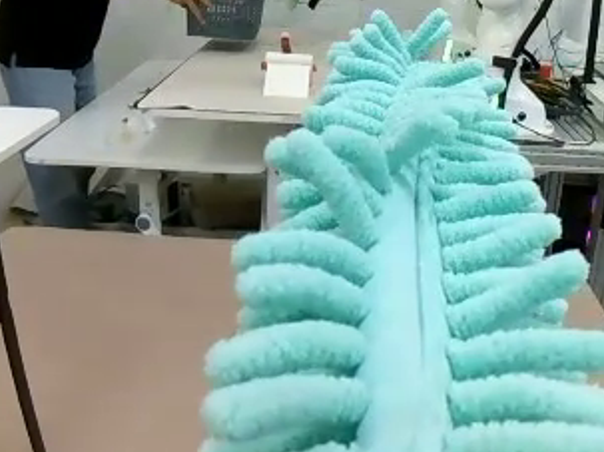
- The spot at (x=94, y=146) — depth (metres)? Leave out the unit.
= 1.770
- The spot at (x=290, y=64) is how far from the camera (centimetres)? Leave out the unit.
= 157.5
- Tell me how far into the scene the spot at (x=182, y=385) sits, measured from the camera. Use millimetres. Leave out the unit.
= 504
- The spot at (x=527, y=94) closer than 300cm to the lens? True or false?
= true
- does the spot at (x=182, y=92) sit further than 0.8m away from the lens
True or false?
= true
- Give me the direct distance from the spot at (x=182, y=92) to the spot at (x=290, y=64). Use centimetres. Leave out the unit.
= 25.1
